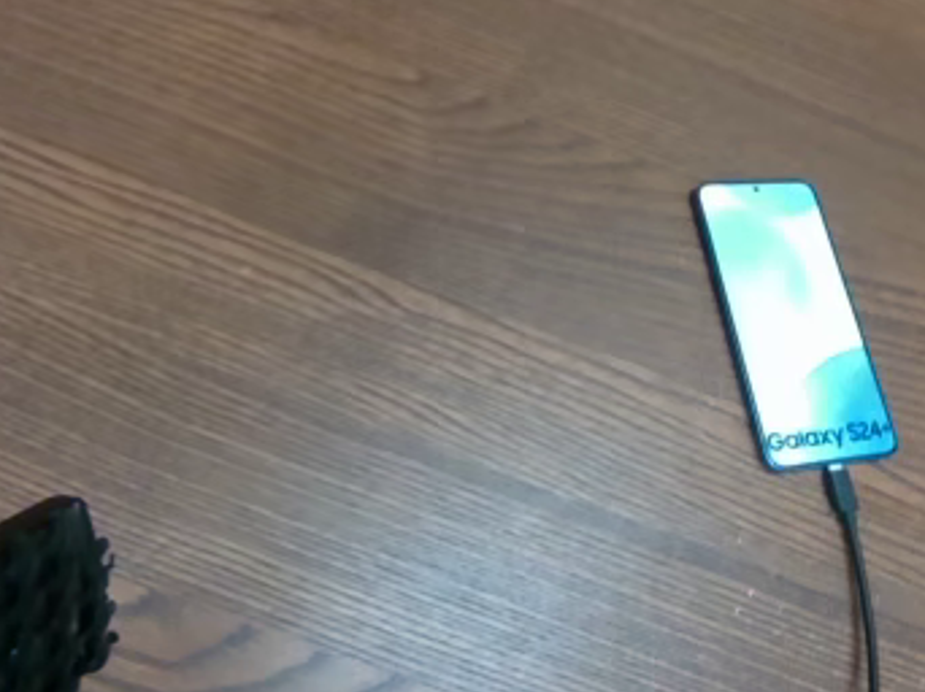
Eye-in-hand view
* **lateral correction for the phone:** right
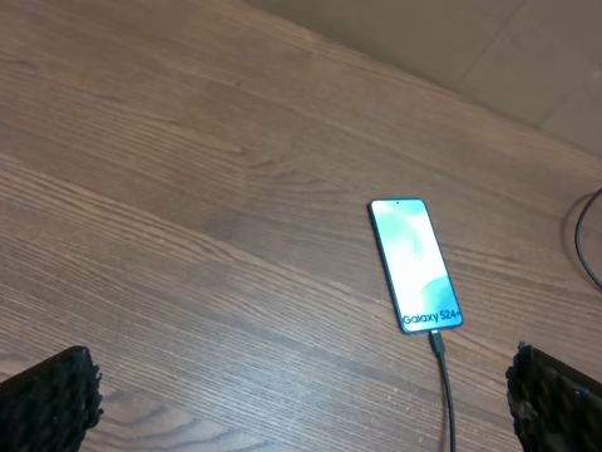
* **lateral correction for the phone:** right
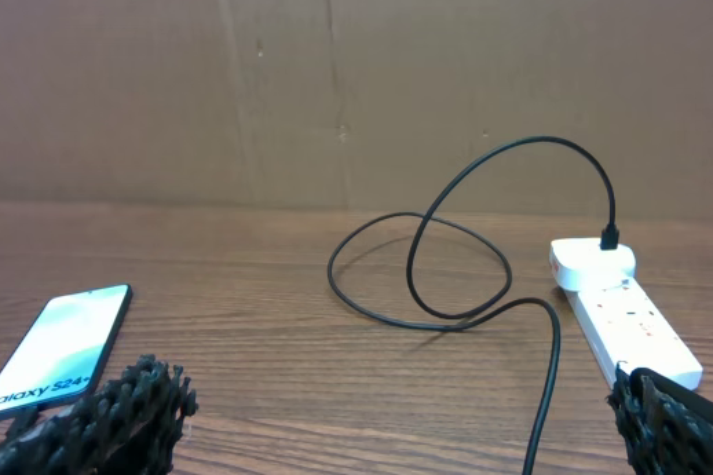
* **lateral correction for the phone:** left
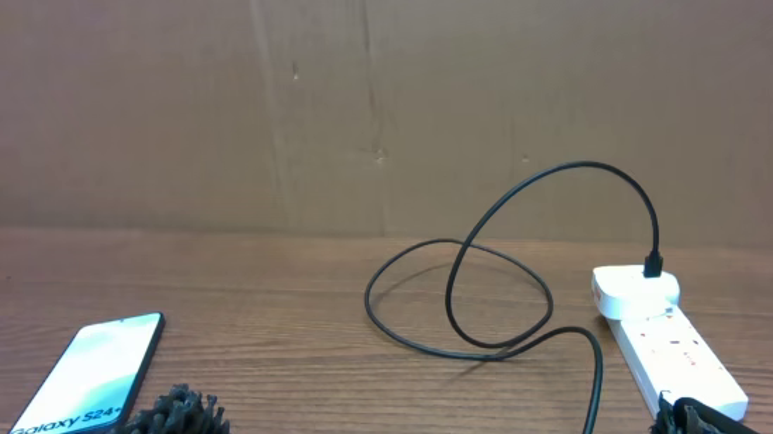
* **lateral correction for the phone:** left
